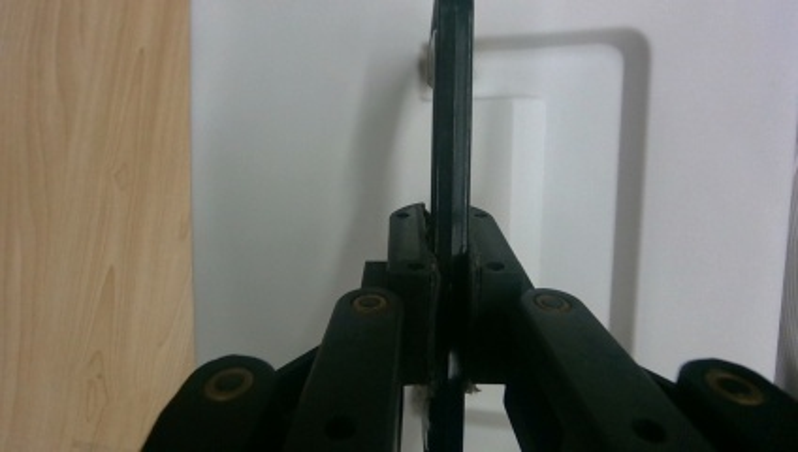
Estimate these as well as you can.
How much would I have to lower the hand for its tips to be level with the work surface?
8.2 inches
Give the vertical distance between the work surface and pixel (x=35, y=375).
0.0 inches
